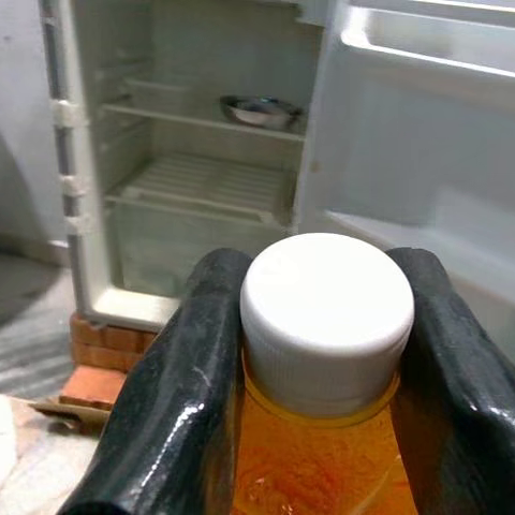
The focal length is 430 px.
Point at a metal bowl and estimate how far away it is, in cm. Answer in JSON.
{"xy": [255, 112], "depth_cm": 76.3}
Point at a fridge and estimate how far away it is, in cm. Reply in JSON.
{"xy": [439, 126], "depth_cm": 48.5}
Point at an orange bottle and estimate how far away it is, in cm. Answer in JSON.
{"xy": [327, 306], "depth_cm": 6.7}
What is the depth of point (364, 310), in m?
0.067
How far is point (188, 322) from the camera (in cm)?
6.7
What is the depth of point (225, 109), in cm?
79.0
